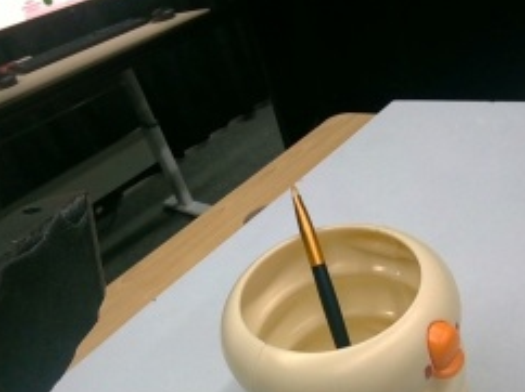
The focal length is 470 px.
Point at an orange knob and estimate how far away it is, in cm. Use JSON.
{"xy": [445, 351], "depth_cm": 16.8}
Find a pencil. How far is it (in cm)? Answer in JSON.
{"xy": [309, 234], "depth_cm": 22.0}
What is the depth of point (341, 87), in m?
1.26
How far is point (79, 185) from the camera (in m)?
1.68
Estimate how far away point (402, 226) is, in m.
0.39
